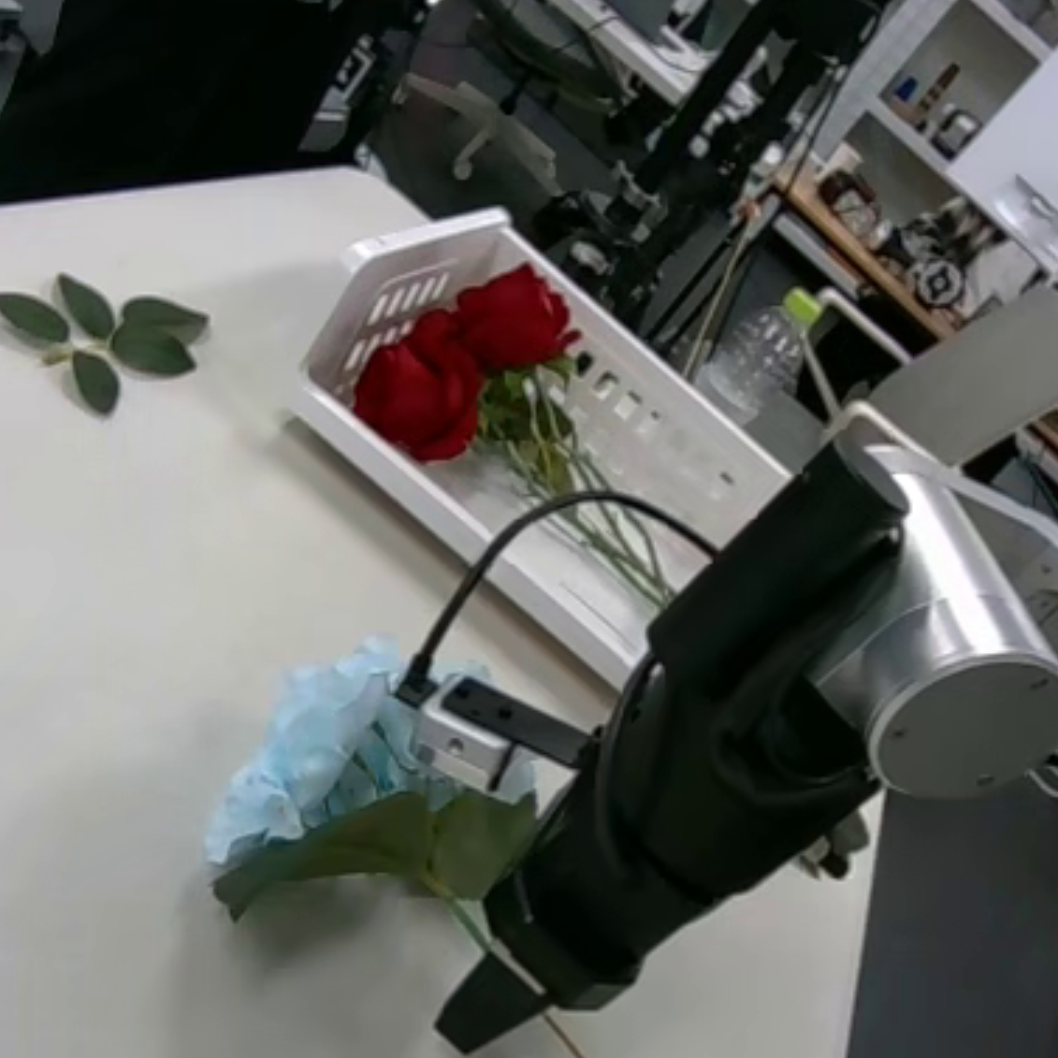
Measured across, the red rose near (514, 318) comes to 7.9 centimetres.
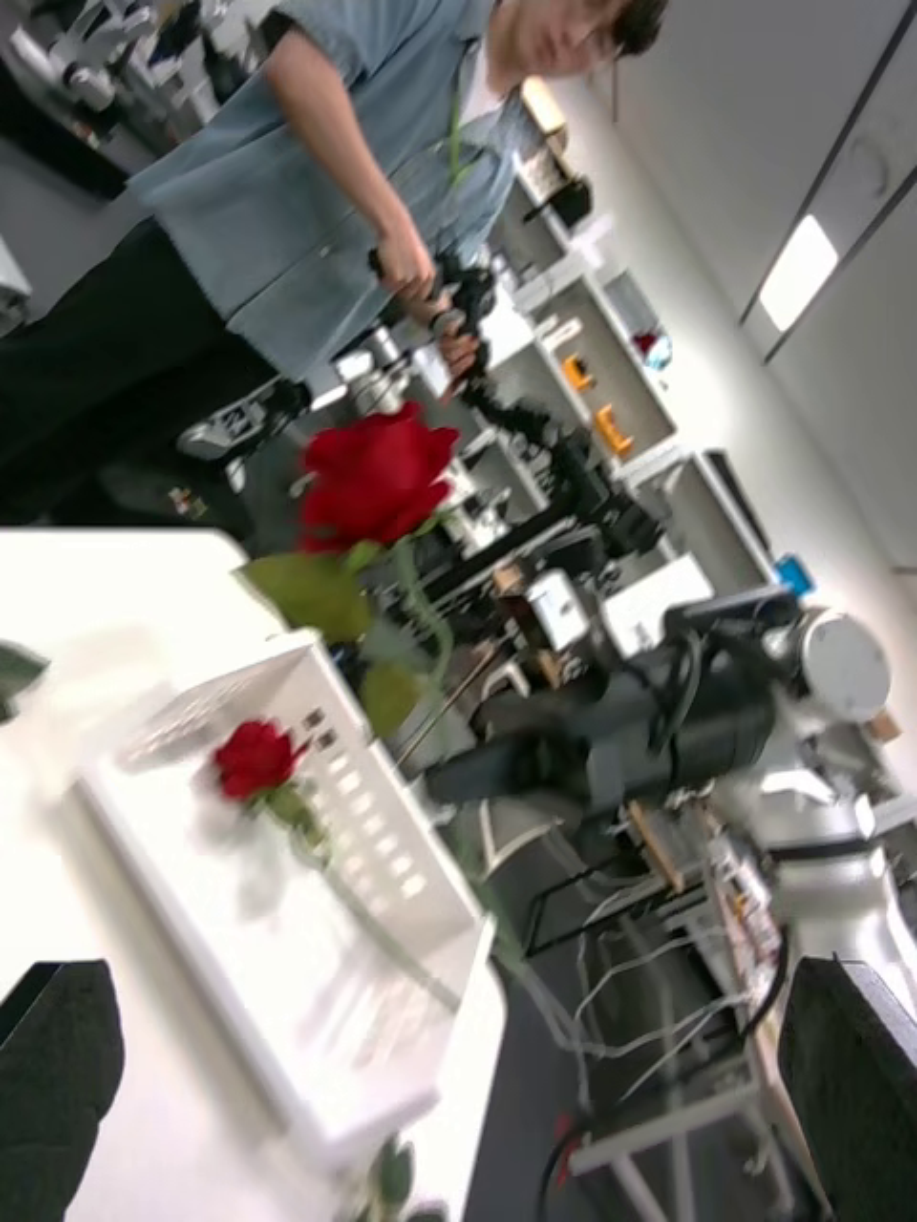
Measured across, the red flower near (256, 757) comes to 7.5 centimetres.
